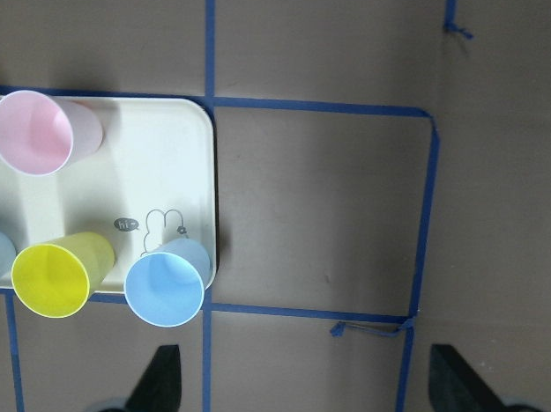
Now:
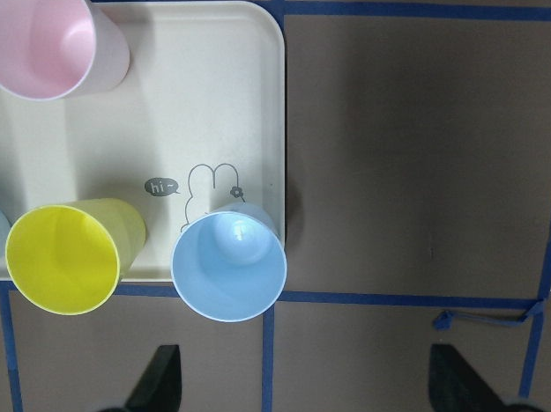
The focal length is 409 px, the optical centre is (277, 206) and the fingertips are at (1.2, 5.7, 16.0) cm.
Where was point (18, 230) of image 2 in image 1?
[20, 259]
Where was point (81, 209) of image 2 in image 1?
[63, 247]
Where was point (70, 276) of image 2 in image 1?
[57, 290]
